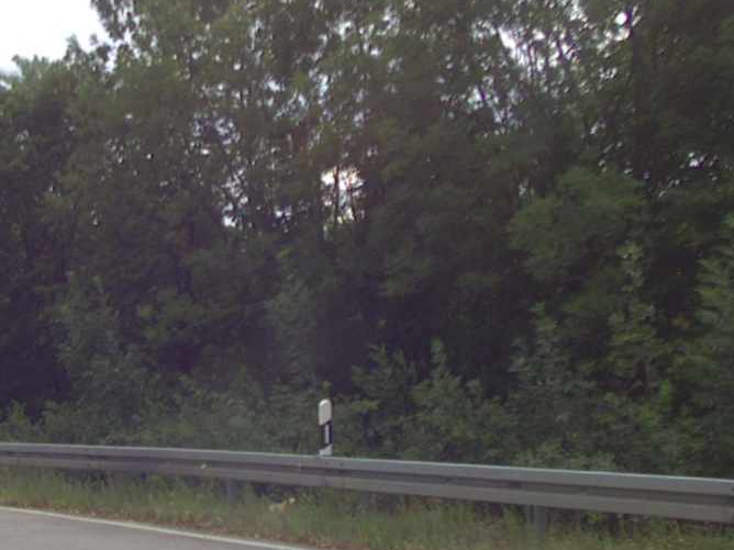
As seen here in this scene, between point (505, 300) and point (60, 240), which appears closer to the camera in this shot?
point (505, 300)

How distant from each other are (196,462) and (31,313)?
1530 cm

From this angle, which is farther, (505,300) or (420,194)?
(505,300)

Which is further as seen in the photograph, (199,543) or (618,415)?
(618,415)

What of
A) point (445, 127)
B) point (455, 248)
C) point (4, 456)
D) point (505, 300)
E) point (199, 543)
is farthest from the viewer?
point (505, 300)

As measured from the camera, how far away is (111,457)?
1330 cm

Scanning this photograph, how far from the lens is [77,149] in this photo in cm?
2768

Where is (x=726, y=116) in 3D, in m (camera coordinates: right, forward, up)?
(4.56, 16.18, 1.97)

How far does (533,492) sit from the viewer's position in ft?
31.2

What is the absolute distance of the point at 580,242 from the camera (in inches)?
620

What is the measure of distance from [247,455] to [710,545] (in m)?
4.74

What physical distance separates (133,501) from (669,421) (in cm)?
582

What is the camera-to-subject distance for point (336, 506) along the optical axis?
1130cm

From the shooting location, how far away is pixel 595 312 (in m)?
15.4

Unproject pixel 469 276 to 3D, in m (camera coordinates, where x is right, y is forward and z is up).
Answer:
(1.69, 20.07, -0.04)

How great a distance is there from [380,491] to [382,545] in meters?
1.47

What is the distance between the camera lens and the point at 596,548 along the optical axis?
9.46 meters

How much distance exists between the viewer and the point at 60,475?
1435cm

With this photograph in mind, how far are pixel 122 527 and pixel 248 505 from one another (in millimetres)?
1432

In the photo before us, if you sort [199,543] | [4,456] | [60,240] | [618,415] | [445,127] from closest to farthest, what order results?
1. [199,543]
2. [618,415]
3. [4,456]
4. [445,127]
5. [60,240]

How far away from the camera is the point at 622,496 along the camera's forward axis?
356 inches

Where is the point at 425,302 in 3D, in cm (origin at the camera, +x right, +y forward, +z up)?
(95, 2009, -48)

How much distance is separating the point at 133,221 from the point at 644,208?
1048cm
